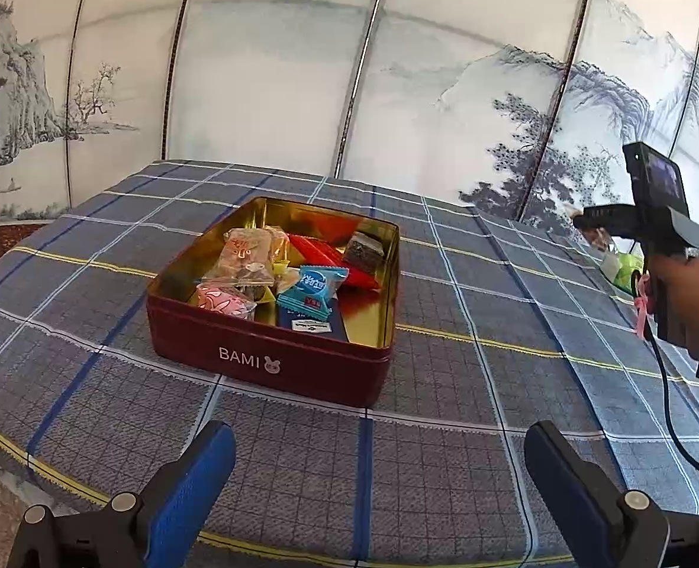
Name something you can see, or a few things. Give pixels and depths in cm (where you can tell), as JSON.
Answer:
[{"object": "painted folding screen", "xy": [383, 67], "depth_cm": 76.6}, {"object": "cable", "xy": [674, 436]}, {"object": "blue plaid cloth", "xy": [472, 392], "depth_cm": 26.9}]

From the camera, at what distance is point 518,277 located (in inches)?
18.97

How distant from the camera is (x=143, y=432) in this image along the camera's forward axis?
0.603 feet

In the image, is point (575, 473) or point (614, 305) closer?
point (575, 473)

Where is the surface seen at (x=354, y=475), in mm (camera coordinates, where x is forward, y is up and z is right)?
(190, -110, 2)

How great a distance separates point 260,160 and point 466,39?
0.602m

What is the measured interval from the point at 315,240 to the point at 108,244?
256 millimetres

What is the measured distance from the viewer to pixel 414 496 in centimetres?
18.2

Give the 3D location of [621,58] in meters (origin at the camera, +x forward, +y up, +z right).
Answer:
(0.649, 0.661, 0.721)

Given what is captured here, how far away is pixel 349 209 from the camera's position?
0.592 metres

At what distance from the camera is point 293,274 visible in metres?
0.342

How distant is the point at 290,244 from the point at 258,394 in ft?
0.649

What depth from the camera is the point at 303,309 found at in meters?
0.287

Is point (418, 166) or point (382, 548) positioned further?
point (418, 166)

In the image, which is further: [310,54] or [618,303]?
[310,54]

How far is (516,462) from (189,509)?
0.221 m

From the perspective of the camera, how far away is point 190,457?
80 millimetres

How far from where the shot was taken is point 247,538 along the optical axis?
0.147 metres
